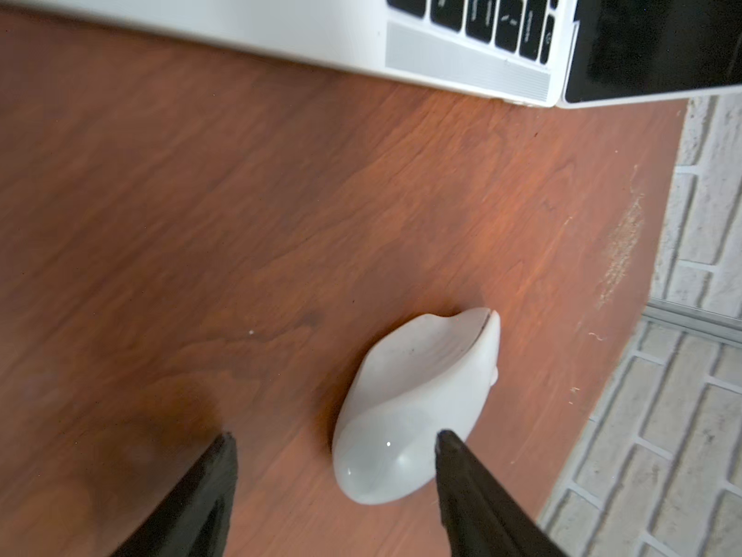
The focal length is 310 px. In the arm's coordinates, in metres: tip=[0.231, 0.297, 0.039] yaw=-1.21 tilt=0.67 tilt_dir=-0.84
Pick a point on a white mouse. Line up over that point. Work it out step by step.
White mouse: at (416, 410)
Where the gripper would land: (300, 405)
Gap right in the image ≈ 0.036 m
Gap up in the image ≈ -0.003 m
Image right, in the arm's axes = (cos(yaw), sin(yaw)) = (cos(-1.21), sin(-1.21)) = (0.353, -0.936)
Image up, in the arm's axes = (-sin(yaw), cos(yaw)) = (0.936, 0.353)
Move = gap right * image right + gap up * image up = 0.036 * (0.353, -0.936) + (-0.003) * (0.936, 0.353) = (0.010, -0.035) m
New position = tip + move = (0.231, 0.297) + (0.010, -0.035) = (0.241, 0.262) m
Distance to move = sqrt(0.010^2 + (-0.035)^2) = 0.036 m
Lined up to begin with (within 0.02 m)? 0.036 >= 0.02, so no
